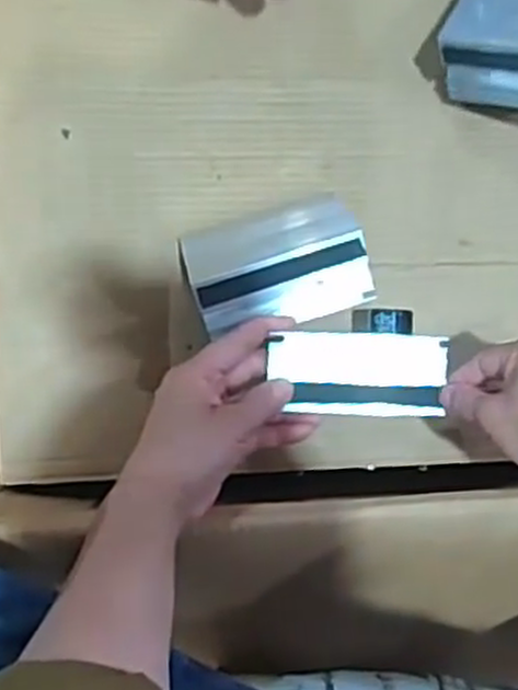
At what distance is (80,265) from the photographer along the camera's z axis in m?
0.604

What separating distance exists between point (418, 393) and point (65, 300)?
0.816 ft

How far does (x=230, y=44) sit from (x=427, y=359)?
26.2 cm

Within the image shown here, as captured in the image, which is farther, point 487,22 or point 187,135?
point 187,135

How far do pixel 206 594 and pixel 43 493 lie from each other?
144 millimetres

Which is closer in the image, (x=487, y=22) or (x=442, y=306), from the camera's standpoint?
(x=487, y=22)

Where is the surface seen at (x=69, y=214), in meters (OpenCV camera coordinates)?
(-0.126, -0.088, 0.605)

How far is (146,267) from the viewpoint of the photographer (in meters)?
0.608

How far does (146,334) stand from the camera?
2.002 ft

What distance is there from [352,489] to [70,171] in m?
0.298

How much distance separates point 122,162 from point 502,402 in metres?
0.309

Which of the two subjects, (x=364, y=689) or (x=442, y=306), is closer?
(x=364, y=689)

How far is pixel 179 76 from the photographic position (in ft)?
1.990

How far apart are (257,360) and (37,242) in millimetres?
176

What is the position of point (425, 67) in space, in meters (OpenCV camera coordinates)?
(0.121, -0.200, 0.615)

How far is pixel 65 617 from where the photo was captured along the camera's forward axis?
0.404 m

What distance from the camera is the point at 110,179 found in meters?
0.606

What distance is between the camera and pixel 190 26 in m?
0.608

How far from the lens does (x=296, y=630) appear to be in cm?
59.2

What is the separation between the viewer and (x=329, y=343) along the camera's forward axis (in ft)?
1.791

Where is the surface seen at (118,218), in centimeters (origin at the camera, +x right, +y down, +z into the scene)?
(-9.4, -8.6, 60.7)
